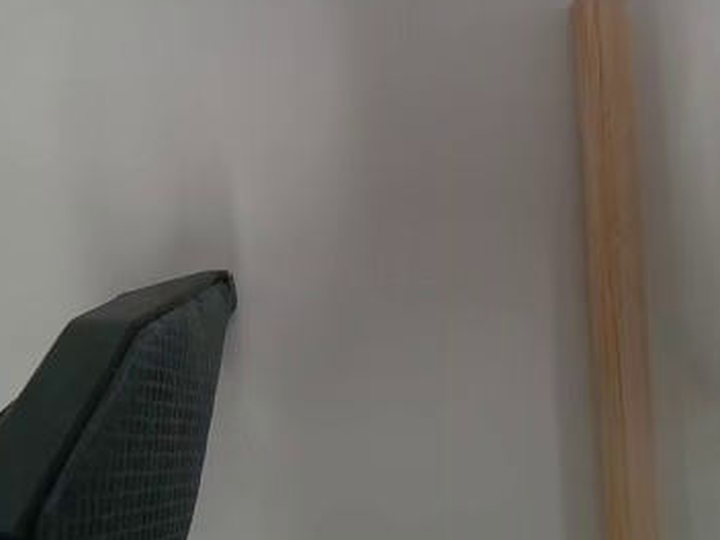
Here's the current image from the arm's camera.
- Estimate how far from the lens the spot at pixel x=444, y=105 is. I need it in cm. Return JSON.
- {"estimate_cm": 12}
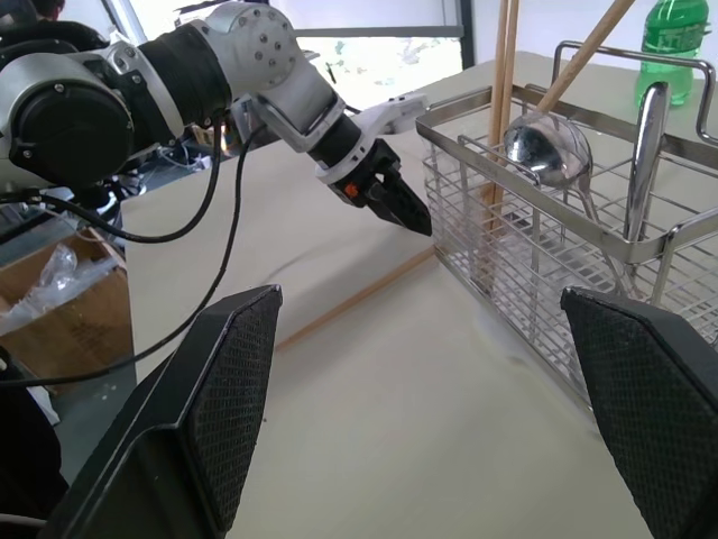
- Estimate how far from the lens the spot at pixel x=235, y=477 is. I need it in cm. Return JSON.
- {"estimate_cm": 7}
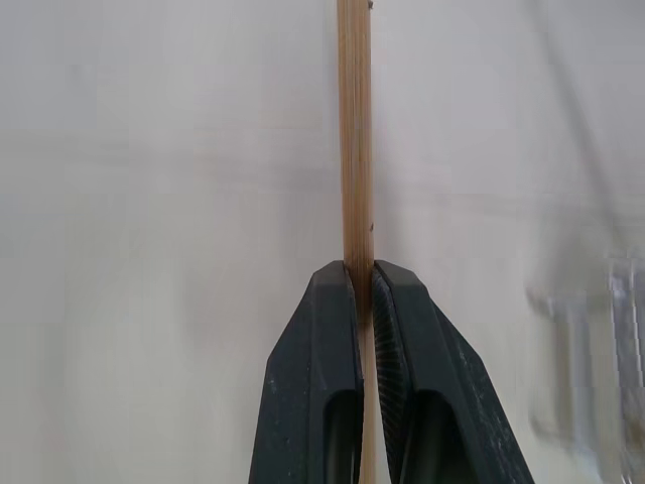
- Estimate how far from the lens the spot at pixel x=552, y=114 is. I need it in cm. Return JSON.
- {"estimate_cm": 21}
